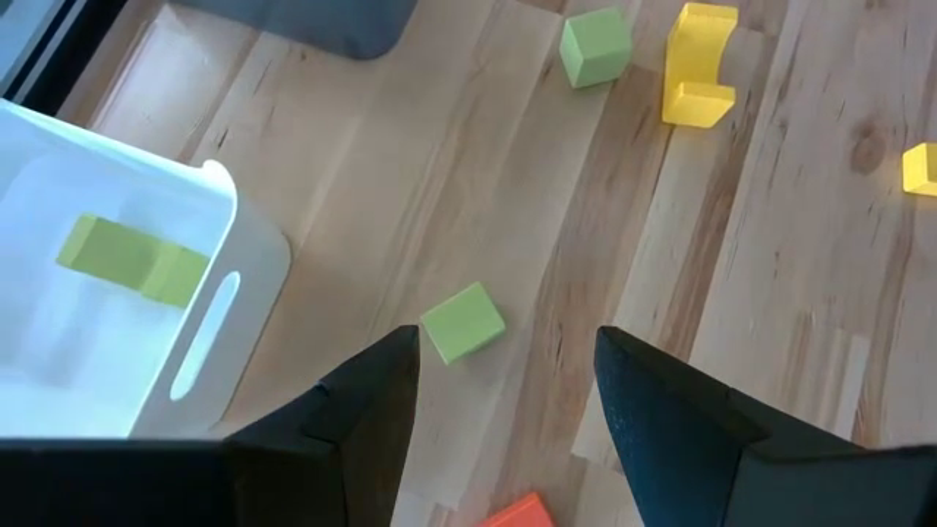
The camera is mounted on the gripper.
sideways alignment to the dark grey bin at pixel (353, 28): Left: 8 centimeters
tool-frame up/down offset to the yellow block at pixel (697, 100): Up: 5 centimeters
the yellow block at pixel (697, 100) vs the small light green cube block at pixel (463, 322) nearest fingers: The small light green cube block
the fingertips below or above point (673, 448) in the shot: Above
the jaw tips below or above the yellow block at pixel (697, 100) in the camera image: Below
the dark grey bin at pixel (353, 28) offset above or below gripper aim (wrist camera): Up: 9 centimeters
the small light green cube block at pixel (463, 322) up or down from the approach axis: Down
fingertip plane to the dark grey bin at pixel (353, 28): 21 centimeters
